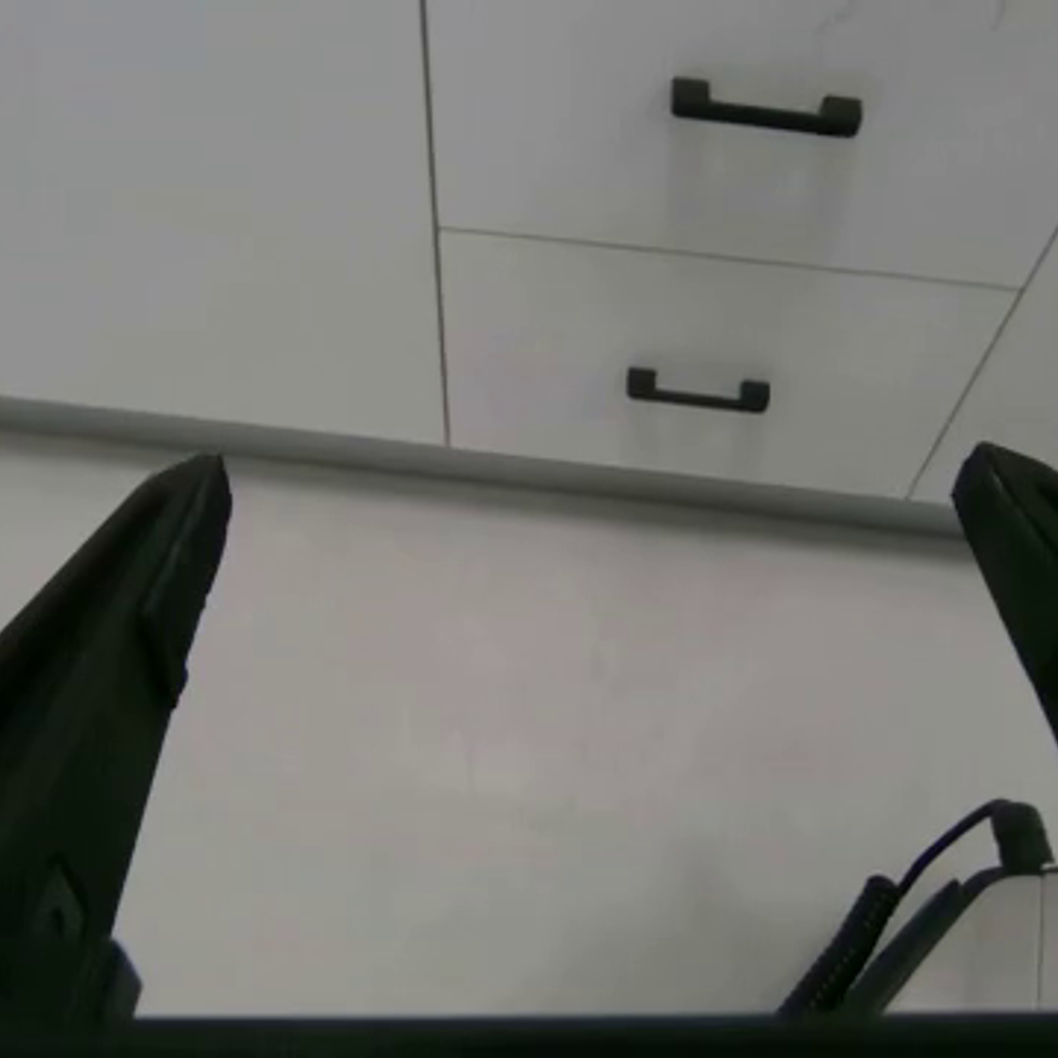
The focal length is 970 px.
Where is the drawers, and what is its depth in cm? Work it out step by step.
Location: (727, 324)
Edges: (449, 339), (955, 394)
Apparent size = sqrt((955 - 449)^2 + (394 - 339)^2) = 509 px
Actual size: about 34.7 cm
Depth = focal length * actual size / apparent size = 970 * 34.7 / 509 = 66.1 cm
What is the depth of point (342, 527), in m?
0.822
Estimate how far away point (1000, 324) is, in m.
0.605
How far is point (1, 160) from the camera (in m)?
0.600
